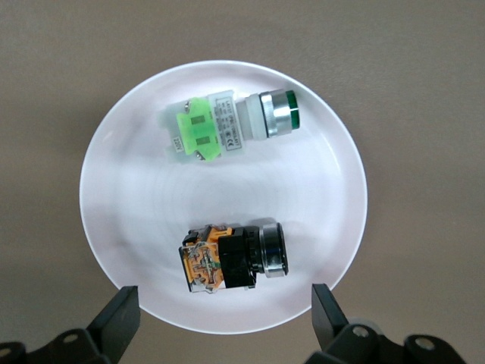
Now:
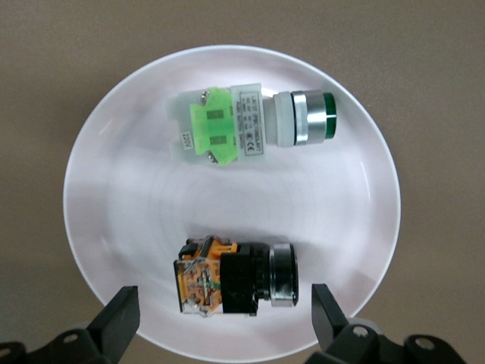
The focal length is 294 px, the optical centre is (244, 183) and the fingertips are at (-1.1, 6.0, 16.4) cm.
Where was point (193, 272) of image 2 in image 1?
[196, 255]
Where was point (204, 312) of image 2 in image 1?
[210, 289]
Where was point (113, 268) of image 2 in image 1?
[128, 263]
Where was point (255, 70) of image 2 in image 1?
[228, 78]
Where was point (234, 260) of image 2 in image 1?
[230, 241]
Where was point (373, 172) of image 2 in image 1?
[341, 154]
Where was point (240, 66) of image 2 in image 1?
[215, 76]
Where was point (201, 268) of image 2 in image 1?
[202, 251]
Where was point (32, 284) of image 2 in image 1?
[61, 285]
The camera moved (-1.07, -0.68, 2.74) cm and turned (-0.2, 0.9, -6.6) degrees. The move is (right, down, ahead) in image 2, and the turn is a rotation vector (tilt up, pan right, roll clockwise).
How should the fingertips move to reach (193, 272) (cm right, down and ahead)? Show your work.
Same point in image 1: (196, 255)
Lens distortion: small
Corrected for the turn = (196, 255) rotated by (0.2, -0.9, 6.6) degrees = (183, 248)
Parallax in y = 248 − 272 = -24 px
Pixels from centre = 248 − 183 = 65 px
Depth = (focal length × move down − pixels from centre × move ahead) / parallax = (294 × (-0.68) − 65 × 2.74) / (-24) = (-199.92 − 178.1) / (-24) = -378.02 / (-24) = 15.8 cm
Right of the camera = (x − centre x) × depth / focal length = (193 − 244) × 15.8 / 294 = -2.7 cm
Down from the camera = (y − centre y) × depth / focal length = (272 − 183) × 15.8 / 294 = 4.8 cm
Offset = (right, down, depth) − fingertips = (-2.7, 4.8, 15.8) − (-1.1, 6.0, 16.4) = (-1.6, -1.2, -0.6) cm
Between the fingers? maybe
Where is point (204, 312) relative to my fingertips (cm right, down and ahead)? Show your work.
Same point in image 1: (210, 289)
Lens distortion: small
Corrected for the turn = (210, 289) rotated by (0.2, -0.9, 6.6) degrees = (193, 283)
Parallax in y = 283 − 312 = -29 px
Pixels from centre = 283 − 183 = 100 px
Depth = (focal length × move down − pixels from centre × move ahead) / parallax = (294 × (-0.68) − 100 × 2.74) / (-29) = (-199.92 − 274) / (-29) = -473.92 / (-29) = 16.3 cm
Right of the camera = (x − centre x) × depth / focal length = (204 − 244) × 16.3 / 294 = -2.2 cm
Down from the camera = (y − centre y) × depth / focal length = (312 − 183) × 16.3 / 294 = 7.2 cm
Offset = (right, down, depth) − fingertips = (-2.2, 7.2, 16.3) − (-1.1, 6.0, 16.4) = (-1.1, 1.2, -0.1) cm
Between the fingers? maybe
